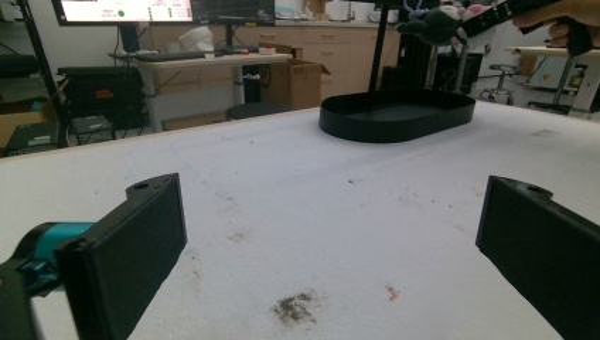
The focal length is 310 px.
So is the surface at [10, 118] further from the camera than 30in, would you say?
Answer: Yes
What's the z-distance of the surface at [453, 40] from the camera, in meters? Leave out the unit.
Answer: 0.463
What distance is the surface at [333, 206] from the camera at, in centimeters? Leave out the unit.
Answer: 25.8
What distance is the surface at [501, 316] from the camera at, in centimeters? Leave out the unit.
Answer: 16.0
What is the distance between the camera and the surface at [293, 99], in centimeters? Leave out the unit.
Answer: 236.9
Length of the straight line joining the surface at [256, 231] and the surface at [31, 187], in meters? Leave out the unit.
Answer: 0.224
